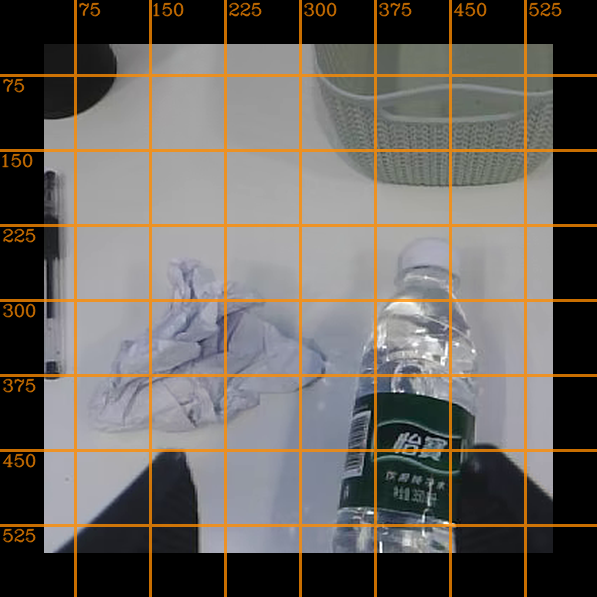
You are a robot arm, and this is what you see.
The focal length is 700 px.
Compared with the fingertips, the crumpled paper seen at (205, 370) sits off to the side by 5.9 centimetres left.
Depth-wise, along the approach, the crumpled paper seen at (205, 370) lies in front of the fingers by 23.3 centimetres.
